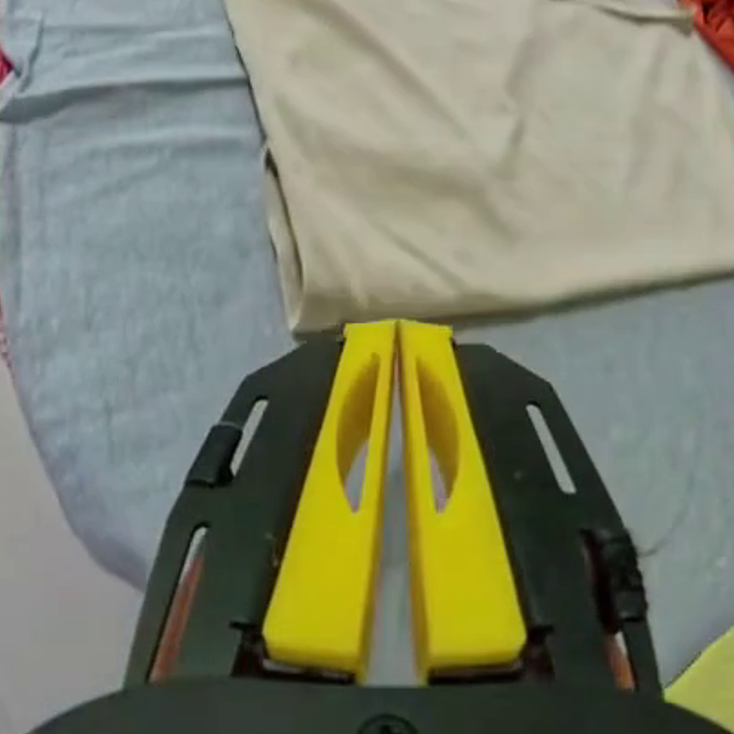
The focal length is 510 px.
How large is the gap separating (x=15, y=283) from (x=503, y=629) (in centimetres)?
24.4

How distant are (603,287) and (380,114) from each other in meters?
0.195

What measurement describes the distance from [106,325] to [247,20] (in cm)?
22.2

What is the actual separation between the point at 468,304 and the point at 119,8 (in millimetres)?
294

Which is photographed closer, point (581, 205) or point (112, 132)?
point (112, 132)

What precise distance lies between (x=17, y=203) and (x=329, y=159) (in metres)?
0.172

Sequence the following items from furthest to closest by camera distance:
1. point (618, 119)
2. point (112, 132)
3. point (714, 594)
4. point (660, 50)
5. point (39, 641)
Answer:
point (660, 50) → point (618, 119) → point (714, 594) → point (112, 132) → point (39, 641)

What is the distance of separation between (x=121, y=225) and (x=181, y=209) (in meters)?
0.032

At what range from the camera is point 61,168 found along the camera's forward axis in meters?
0.228

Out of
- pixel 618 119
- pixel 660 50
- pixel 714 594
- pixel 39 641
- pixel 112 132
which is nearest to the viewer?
pixel 39 641

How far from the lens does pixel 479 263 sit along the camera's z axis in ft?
0.988

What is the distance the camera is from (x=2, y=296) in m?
0.203

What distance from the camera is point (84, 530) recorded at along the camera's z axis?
0.200 meters

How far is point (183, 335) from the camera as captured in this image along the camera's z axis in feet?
0.762

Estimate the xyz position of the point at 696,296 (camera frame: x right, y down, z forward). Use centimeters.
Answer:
(28.3, -5.8, 38.4)

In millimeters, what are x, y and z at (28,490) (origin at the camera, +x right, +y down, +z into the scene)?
(-148, 55, 195)

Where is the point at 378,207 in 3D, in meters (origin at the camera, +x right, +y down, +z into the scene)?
(0.006, -0.091, 0.285)

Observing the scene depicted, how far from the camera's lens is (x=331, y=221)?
0.893 ft

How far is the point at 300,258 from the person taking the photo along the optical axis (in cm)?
25.9

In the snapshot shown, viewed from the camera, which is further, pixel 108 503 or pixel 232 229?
pixel 232 229

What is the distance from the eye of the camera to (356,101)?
299 mm

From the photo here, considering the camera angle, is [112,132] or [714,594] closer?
[112,132]

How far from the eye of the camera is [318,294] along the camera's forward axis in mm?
259
